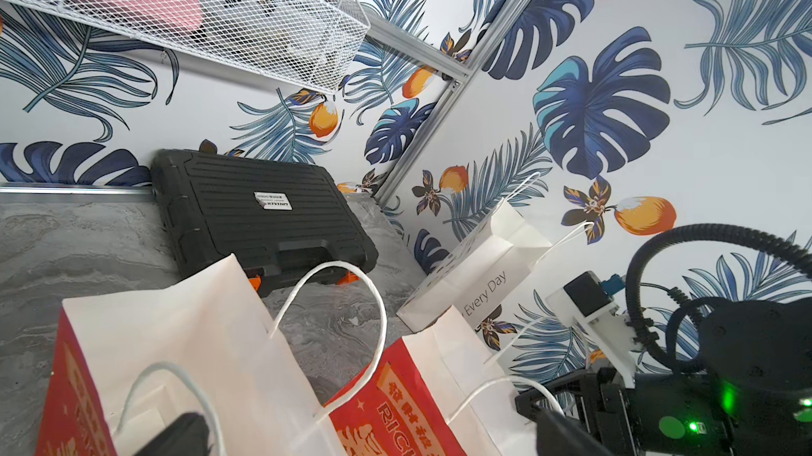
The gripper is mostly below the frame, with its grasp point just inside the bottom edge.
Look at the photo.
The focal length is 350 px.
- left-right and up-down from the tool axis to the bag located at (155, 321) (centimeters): left by 15.6, down by 7.5
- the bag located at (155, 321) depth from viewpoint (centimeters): 24.9
